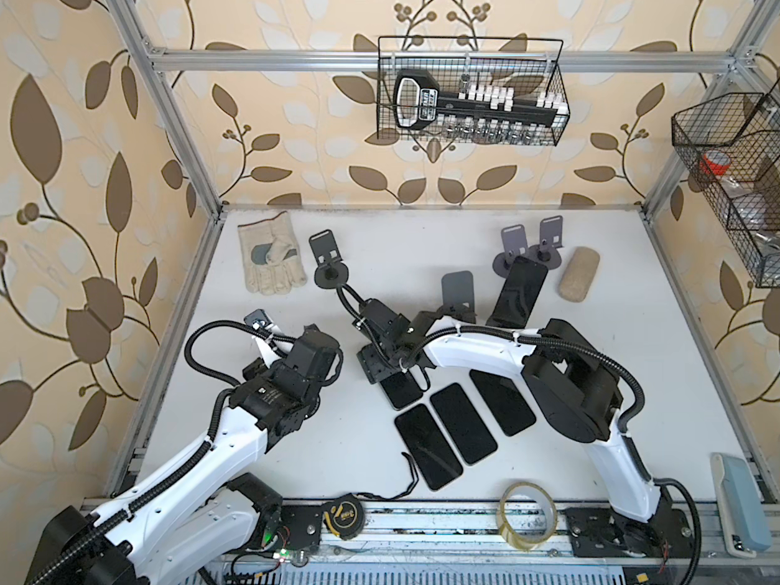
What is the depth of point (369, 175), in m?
1.179
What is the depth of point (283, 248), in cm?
112.4
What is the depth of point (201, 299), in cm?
106.1
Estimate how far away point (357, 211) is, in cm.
123.0
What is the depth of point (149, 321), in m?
0.985
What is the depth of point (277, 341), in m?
0.702
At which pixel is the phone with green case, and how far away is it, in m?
(452, 404), 0.889 m
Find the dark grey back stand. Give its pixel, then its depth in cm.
(331, 272), 109.7 cm
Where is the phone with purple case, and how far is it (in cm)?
(428, 448), 104.8 cm
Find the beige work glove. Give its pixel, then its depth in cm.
(269, 248), 112.7 cm
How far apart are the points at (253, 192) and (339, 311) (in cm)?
62.5
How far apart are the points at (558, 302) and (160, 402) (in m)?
0.865
